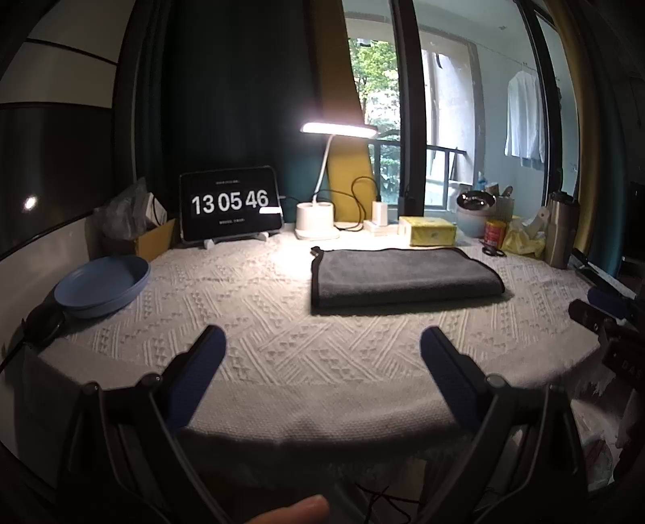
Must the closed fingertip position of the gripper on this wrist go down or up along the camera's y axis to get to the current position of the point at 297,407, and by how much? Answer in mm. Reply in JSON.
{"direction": "down", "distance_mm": 83}

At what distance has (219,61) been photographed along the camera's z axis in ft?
1.478

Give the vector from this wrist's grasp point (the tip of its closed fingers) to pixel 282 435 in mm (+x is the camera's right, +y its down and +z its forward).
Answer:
(-28, 94, 17)

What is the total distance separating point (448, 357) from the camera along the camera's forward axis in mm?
81

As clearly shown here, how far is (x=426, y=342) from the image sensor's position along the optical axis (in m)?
0.102

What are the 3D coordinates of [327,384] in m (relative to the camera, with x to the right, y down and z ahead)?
(0.005, 0.108, 0.198)

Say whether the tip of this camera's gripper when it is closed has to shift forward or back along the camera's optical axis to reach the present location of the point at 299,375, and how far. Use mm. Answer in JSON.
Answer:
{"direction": "forward", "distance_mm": 76}

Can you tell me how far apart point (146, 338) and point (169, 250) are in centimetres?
33.4

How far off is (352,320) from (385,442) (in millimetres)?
159

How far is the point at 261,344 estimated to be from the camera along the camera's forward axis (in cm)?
24.5

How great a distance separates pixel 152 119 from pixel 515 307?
882 mm

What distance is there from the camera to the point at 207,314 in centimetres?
28.7

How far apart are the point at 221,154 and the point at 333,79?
345 millimetres

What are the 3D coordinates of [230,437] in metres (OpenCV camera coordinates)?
(-0.067, 0.132, 0.140)

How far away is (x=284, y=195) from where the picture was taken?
64.4 centimetres

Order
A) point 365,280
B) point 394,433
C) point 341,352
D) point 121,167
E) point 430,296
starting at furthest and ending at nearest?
point 121,167 → point 365,280 → point 430,296 → point 341,352 → point 394,433

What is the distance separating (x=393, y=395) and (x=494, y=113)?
109.10 inches

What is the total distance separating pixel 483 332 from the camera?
0.798 feet

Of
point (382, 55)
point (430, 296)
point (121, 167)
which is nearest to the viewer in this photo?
point (430, 296)

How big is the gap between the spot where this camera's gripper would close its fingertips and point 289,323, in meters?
0.160

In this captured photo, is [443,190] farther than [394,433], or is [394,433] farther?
[443,190]

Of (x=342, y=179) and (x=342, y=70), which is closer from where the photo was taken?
(x=342, y=70)

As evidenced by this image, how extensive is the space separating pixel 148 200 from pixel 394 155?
2544mm

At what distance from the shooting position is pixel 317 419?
16.1 centimetres

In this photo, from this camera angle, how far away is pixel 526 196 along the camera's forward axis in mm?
1836

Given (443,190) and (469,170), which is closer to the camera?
(469,170)

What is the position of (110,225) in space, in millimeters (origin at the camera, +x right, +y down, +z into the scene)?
(-419, -69, 354)
